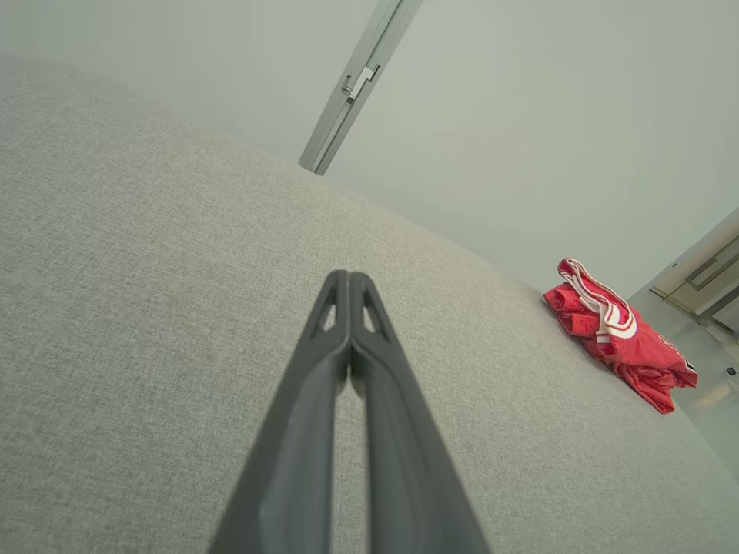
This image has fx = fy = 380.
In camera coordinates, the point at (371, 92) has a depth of 709 millimeters.
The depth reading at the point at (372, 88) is 705 millimeters.
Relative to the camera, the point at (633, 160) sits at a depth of 856 millimeters.
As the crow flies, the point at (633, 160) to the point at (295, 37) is 765 millimeters.
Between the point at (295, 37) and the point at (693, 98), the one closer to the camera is the point at (295, 37).
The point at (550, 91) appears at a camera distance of 748 millimeters.
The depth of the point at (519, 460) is 301 millimeters.
